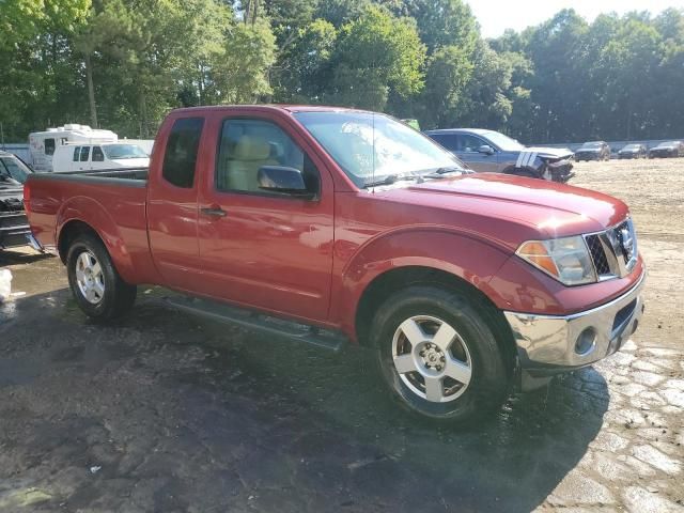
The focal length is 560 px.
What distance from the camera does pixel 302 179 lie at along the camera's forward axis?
3.54 meters

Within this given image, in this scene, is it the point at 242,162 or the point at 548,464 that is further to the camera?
the point at 242,162

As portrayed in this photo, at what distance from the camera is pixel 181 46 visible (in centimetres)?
2948

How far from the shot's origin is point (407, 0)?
6956 centimetres

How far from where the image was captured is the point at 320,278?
3631mm

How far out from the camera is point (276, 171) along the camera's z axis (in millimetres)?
3479

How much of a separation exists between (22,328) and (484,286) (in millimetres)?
4473

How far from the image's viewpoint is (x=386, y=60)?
47.9 metres

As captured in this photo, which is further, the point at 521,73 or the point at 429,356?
the point at 521,73

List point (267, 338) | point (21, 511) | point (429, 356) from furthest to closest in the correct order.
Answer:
point (267, 338) > point (429, 356) > point (21, 511)

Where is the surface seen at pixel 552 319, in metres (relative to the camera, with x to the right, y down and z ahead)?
(1.06, 0.31, 2.84)

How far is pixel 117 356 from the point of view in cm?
455

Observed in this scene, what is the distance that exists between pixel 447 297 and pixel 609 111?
74181 millimetres

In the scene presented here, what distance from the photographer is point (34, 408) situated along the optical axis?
3.72 m

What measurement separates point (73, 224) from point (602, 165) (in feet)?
108

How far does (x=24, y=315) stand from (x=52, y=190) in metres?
1.33

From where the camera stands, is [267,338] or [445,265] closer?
[445,265]

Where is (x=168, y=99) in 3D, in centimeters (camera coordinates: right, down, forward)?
(-1052, -948, 3419)

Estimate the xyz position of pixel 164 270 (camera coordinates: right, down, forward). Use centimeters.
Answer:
(-147, 12, 465)

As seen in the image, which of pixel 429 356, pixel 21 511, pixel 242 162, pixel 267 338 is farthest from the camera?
pixel 267 338

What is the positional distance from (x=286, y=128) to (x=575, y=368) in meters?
2.32

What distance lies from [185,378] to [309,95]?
158 feet

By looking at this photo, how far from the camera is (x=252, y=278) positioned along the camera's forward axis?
157 inches
